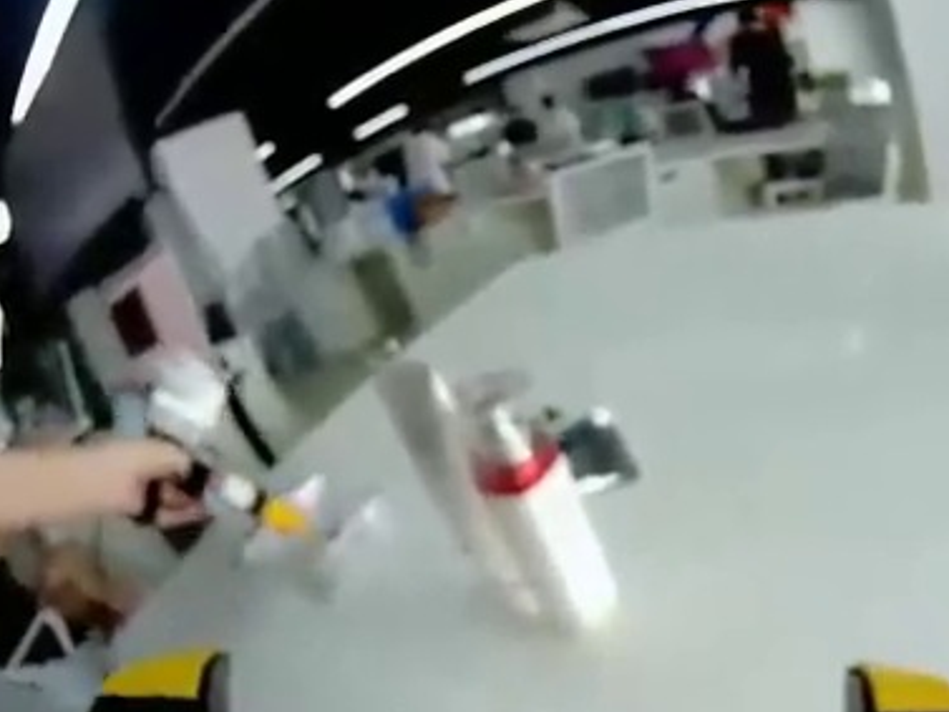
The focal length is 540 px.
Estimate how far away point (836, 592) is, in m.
0.26
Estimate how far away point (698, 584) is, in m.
0.31
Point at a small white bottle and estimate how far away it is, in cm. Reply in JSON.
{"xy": [537, 509], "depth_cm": 25.9}
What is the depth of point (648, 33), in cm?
416.0
